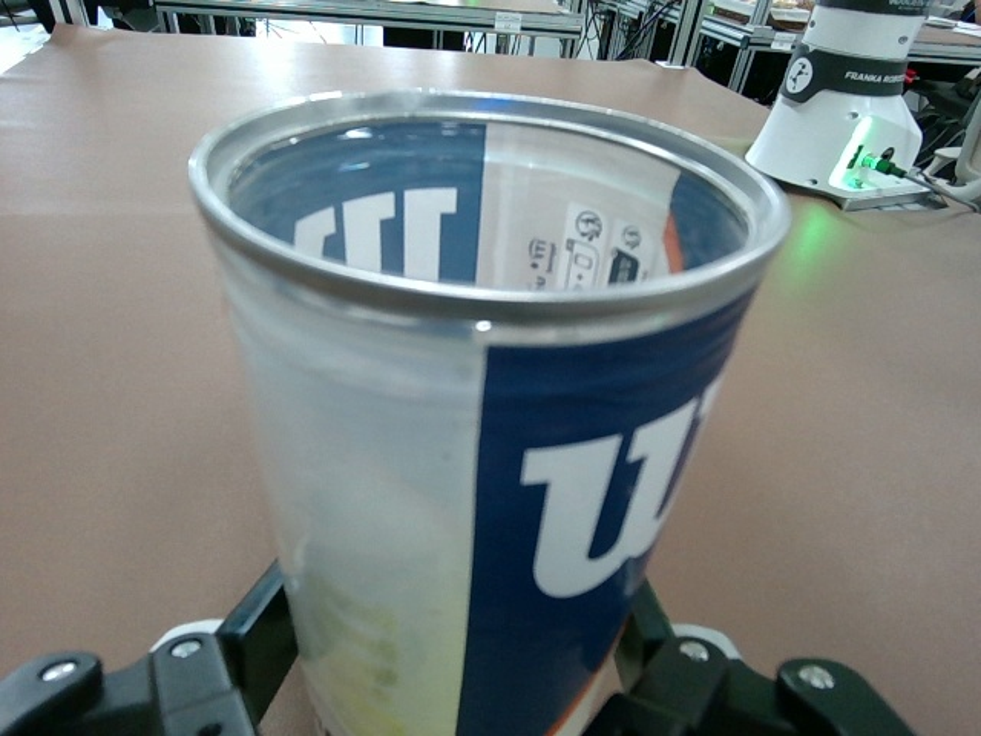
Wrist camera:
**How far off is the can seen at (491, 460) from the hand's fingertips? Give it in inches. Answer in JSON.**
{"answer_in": 3.9}

